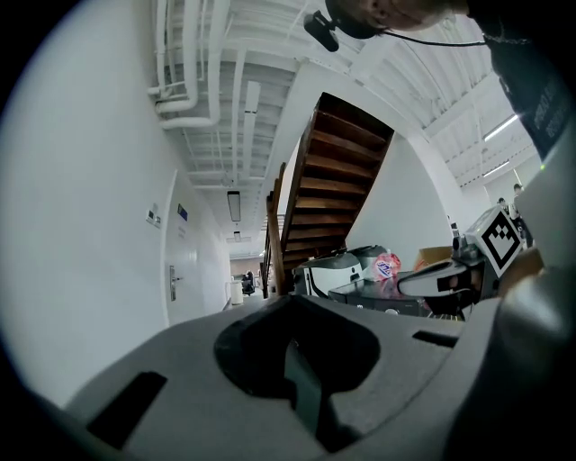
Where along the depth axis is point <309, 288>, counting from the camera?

~1.27 metres

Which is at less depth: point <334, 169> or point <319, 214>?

point <334, 169>

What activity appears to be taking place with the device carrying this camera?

Handling or setting up the gripper

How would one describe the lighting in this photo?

Bright indoor lighting

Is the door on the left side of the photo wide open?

No, the door on the left appears to be closed.

